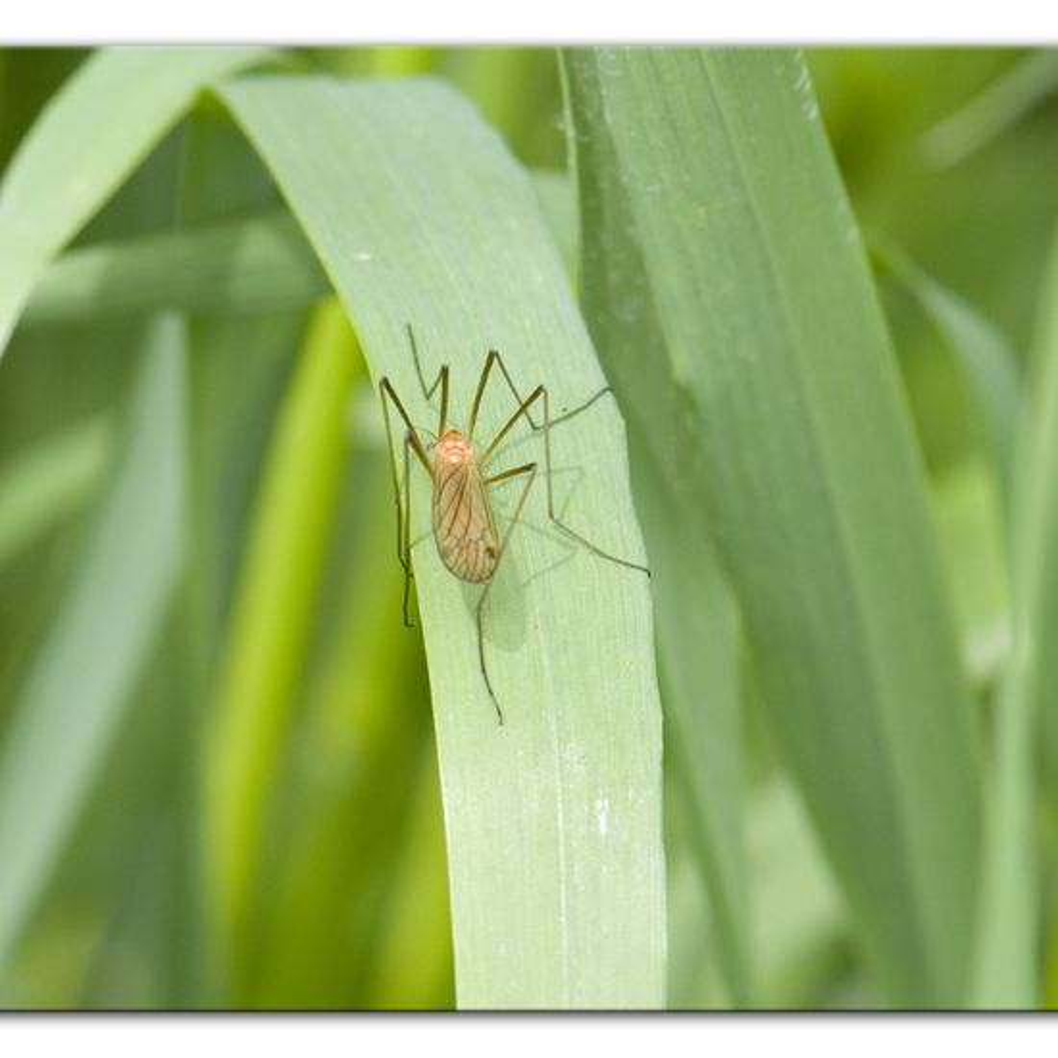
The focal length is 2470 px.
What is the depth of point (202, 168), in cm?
17.1
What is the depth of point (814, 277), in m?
0.157
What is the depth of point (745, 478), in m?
0.158
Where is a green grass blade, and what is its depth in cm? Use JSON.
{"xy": [799, 466], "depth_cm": 15.9}
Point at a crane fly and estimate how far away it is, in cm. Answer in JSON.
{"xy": [472, 487], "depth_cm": 15.1}
